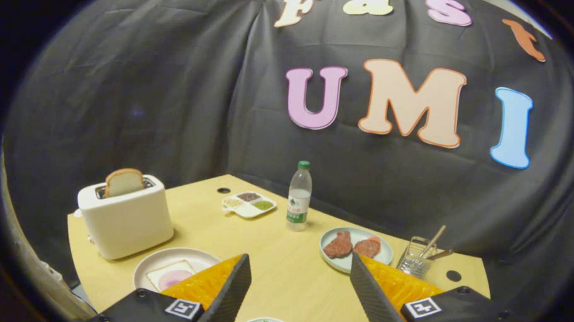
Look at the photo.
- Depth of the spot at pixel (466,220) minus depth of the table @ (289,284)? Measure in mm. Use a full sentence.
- The additional distance from the camera to the spot at pixel (466,220), beyond the table @ (289,284), is 104 mm.
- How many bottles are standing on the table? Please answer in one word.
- One
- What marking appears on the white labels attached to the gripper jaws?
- The labels bear black, square marker-like patterns.
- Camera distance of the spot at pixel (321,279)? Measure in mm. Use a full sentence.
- The spot at pixel (321,279) appears at a camera distance of 385 mm.
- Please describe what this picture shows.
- The picture shows a light-coloured table set with a white toaster holding bread, plates of food, a divided dish and a bottle, in front of a dark cloth backdrop decorated with colourful letters, with gripper jaws visible at the bottom.
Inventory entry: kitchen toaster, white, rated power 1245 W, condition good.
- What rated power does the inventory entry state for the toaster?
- 1245 W
